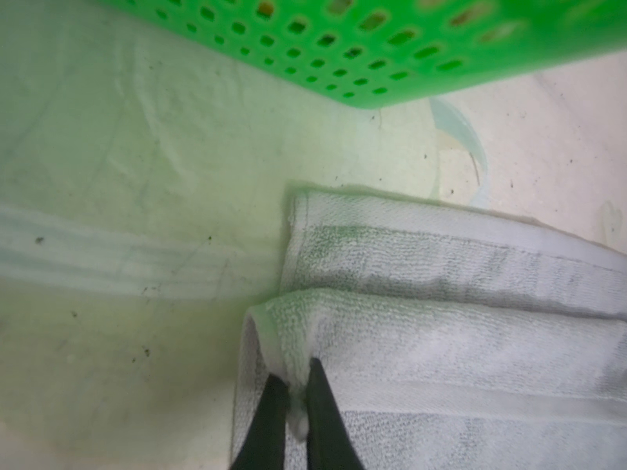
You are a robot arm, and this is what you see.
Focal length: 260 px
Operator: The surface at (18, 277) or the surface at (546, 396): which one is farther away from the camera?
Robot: the surface at (546, 396)
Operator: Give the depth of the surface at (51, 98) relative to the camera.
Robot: ~71 mm
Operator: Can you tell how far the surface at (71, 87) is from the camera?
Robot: ~73 mm
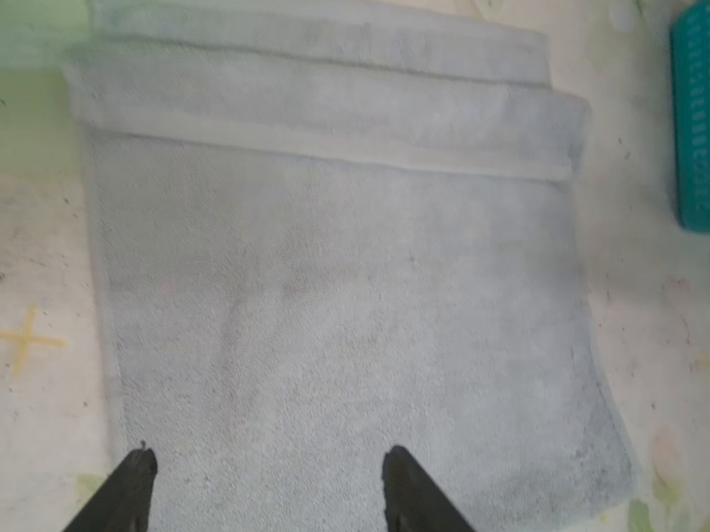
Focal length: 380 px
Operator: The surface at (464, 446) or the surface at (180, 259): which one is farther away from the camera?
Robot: the surface at (464, 446)
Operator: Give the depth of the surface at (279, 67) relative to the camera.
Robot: ~221 mm
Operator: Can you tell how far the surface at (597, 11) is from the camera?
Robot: ~379 mm
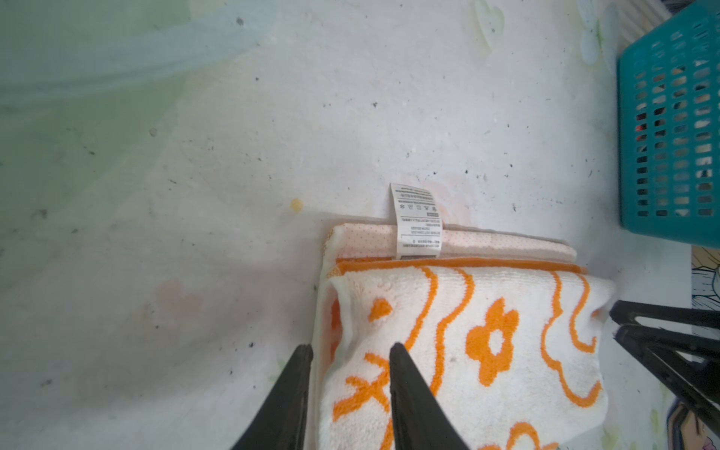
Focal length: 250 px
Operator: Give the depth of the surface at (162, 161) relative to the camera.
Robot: ~98 mm
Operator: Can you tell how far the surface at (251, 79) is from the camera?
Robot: ~113 mm
